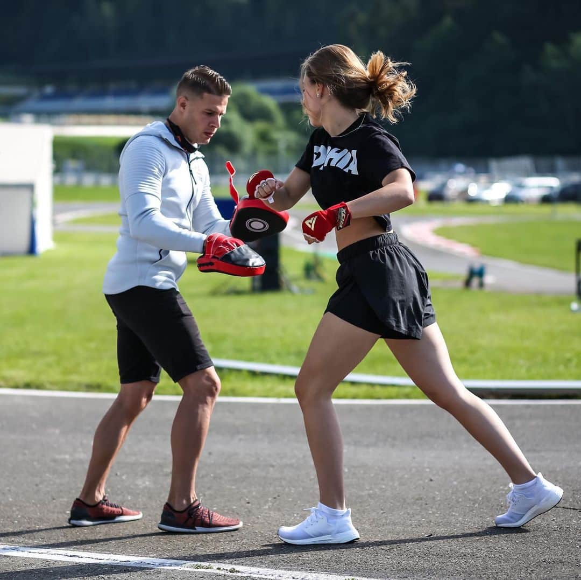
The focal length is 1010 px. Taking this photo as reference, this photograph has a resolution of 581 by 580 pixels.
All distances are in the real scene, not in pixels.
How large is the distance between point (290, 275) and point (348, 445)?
43.2 ft

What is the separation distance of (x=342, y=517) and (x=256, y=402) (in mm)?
3280

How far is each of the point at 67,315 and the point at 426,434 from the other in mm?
7739

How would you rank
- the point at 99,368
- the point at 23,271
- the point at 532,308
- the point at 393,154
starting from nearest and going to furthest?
the point at 393,154
the point at 99,368
the point at 532,308
the point at 23,271

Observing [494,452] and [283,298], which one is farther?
[283,298]

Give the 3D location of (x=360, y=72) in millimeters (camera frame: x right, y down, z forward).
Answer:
(276, -861, 4008)

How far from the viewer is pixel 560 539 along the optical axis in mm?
4047

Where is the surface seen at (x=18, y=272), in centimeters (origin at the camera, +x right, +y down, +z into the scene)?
(-541, -35, 2012)

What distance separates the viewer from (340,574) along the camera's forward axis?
367cm

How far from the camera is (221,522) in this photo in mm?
4320

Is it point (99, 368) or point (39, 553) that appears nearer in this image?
point (39, 553)

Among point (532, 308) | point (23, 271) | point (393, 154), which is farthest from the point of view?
point (23, 271)

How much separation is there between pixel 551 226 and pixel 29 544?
111 ft

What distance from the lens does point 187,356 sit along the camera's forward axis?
4.18 metres

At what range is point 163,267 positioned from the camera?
4.27 m

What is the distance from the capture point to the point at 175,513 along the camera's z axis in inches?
169

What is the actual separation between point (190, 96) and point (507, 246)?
25.4 meters

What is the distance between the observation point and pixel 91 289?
656 inches

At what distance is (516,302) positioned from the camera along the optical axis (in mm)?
14680

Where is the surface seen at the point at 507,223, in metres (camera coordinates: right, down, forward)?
(8.26, -2.55, 38.62)

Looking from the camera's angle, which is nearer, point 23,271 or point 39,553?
point 39,553

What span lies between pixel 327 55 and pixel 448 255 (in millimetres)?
22399

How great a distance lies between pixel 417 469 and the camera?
5.39 meters
